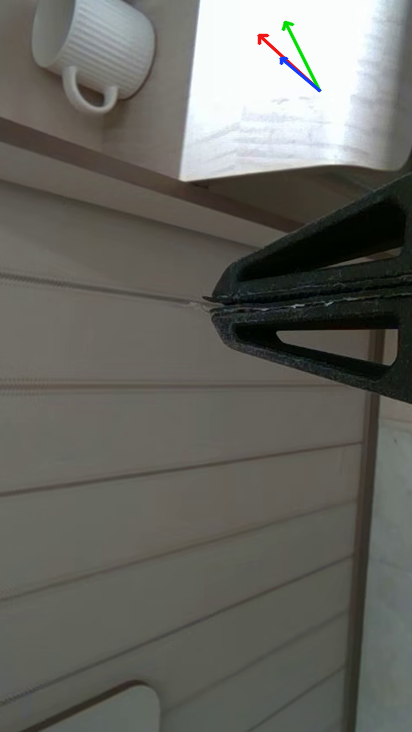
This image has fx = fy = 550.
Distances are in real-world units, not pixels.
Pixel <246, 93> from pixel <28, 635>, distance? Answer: 645 millimeters.
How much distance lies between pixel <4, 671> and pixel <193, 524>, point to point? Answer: 302 millimeters.
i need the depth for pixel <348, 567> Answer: 1164 millimeters.
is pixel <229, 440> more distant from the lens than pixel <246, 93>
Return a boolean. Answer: True
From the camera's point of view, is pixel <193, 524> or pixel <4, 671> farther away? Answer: Pixel <193, 524>.
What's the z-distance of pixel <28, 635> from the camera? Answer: 671 millimeters.
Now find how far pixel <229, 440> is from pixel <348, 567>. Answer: 517 millimeters.
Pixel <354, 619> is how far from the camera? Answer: 1199 millimeters.
